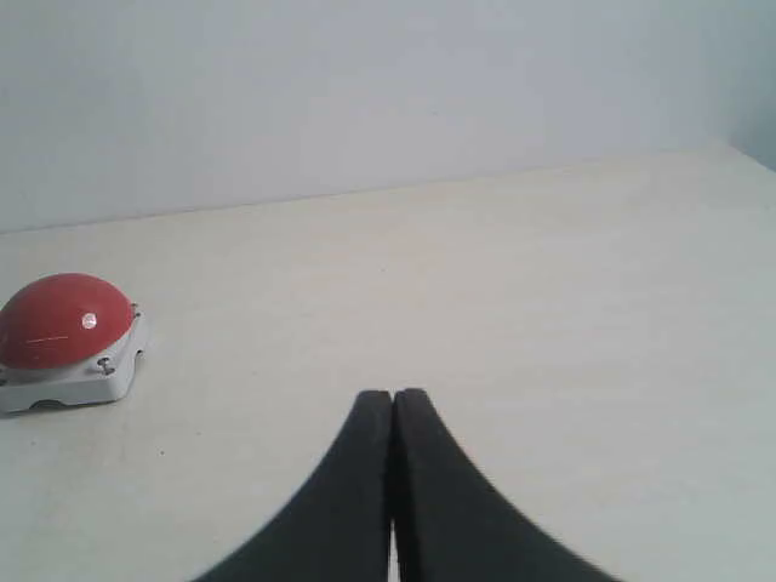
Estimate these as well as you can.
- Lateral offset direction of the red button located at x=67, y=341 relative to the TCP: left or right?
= left
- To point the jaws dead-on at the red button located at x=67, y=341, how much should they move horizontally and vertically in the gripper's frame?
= 21.1 centimetres left, 11.3 centimetres down
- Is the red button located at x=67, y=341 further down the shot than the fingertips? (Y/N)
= N
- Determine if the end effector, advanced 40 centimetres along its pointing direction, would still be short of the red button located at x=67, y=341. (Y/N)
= N
